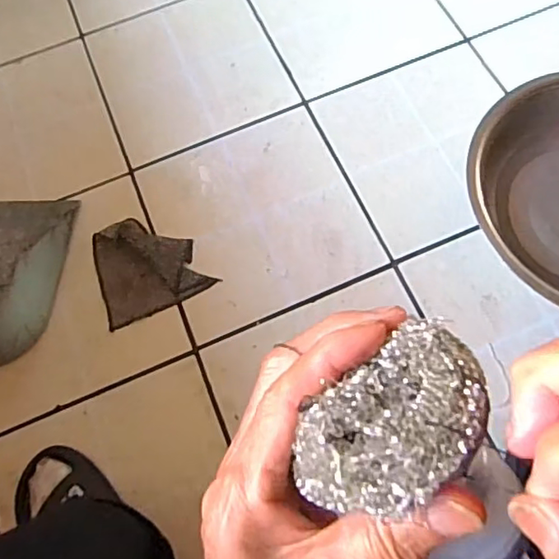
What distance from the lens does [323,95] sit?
0.907m

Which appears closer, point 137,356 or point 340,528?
point 340,528

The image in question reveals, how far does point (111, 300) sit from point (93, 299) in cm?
2.6

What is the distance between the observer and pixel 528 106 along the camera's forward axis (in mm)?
784

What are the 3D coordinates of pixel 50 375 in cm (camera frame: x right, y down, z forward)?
(-32.0, 12.8, 80.6)

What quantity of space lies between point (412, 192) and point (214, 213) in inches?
11.73

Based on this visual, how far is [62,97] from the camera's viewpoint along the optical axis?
923 millimetres

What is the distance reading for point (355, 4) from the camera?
956 millimetres

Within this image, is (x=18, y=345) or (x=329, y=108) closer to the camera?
(x=18, y=345)

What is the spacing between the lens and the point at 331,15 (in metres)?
0.950

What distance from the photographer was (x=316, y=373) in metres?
0.217

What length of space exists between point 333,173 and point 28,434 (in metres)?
0.559

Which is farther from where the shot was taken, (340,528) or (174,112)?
(174,112)

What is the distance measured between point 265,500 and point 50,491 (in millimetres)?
607

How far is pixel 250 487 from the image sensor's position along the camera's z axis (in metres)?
0.211

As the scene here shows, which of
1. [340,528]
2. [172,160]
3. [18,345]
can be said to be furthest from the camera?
[172,160]

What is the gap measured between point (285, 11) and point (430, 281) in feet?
1.743

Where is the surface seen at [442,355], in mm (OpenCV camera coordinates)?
(58, 25, 212)

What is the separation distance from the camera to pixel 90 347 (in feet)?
2.672

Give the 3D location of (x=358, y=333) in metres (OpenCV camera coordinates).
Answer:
(0.029, 0.019, 0.221)

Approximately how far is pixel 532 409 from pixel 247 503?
100mm

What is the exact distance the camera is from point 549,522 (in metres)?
0.179

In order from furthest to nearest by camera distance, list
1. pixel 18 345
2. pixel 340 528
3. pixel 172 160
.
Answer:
pixel 172 160 → pixel 18 345 → pixel 340 528
